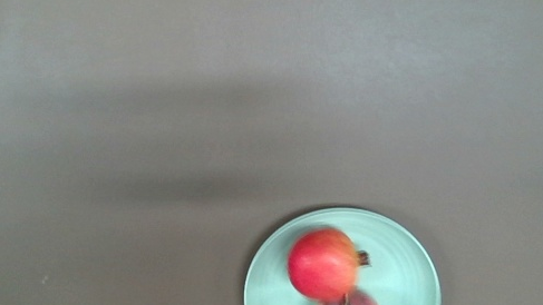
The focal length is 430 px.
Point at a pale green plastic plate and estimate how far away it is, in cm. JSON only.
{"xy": [400, 278], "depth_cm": 50.4}
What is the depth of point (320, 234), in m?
0.450
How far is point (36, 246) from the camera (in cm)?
53.8
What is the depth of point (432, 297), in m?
0.495
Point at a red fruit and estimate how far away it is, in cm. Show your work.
Position in the image: (326, 261)
Endpoints: (299, 291), (349, 238)
Size in the image = √((349 - 299)² + (291 - 238)²) = 73 px
True size ≈ 7.5 cm
Depth = focal length · true size / size in the image = 430 · 7.5 / 73 = 44.2 cm
